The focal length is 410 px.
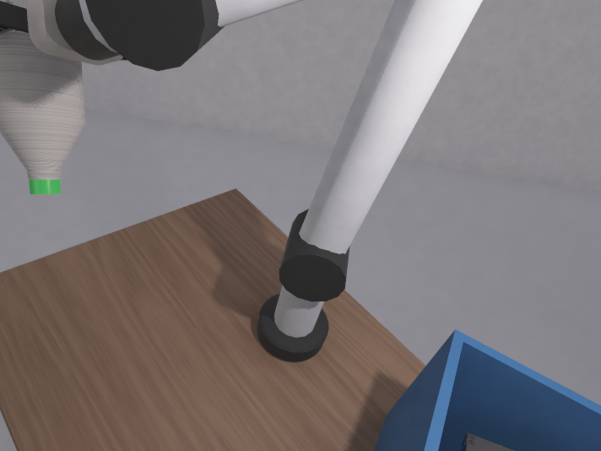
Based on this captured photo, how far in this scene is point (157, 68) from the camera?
305 mm

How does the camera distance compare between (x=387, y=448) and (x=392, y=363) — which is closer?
(x=387, y=448)

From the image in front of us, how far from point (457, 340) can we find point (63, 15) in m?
0.487

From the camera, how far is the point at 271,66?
254.0 centimetres

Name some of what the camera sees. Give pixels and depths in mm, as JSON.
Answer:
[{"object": "bottle", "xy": [32, 84], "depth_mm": 402}]

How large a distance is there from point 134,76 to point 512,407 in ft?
8.805

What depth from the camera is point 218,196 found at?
2.909 ft

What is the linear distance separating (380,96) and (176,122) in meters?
2.626

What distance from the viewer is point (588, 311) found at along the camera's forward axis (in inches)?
89.01

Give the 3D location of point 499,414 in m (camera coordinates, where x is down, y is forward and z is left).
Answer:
(0.220, 0.488, -0.232)

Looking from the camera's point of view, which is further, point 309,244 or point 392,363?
point 392,363

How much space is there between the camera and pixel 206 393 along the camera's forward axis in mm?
573

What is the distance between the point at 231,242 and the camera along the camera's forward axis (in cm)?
79.5

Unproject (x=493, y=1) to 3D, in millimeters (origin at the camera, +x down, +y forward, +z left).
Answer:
(-1257, 2340, -1080)

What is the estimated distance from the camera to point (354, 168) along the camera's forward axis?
425mm

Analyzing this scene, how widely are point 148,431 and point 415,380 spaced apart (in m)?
0.345

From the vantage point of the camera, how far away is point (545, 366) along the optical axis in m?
1.918
